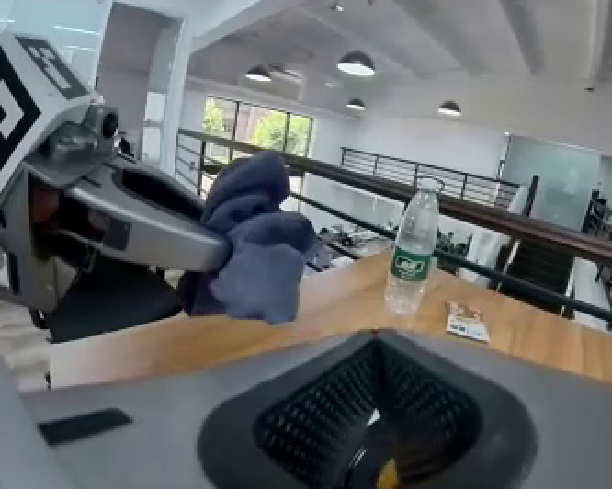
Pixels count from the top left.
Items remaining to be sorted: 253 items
hey which is further back, the spot at pixel column 587, row 114 or the spot at pixel column 572, row 348

the spot at pixel column 587, row 114

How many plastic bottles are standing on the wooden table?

One bottle.

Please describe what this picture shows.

A robotic gripper holds a dark blue cloth near a wooden table bearing a clear plastic bottle and a small packet, with a railing and a bright, open interior in the background.

I'm trying to figure out if the spot at pixel column 565, row 206 or the spot at pixel column 581, row 45 is closer to the camera. Which?

the spot at pixel column 581, row 45

Are the camera and the cloth at column 247, row 245 separated by more than 0.4 feet?

yes

What's the z-distance of the spot at pixel column 583, row 175 from the camera? In feet, please.

approx. 11.7 feet

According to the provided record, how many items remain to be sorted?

There are 253 items remaining to be sorted.

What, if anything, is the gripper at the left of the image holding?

It is holding a dark blue cloth.

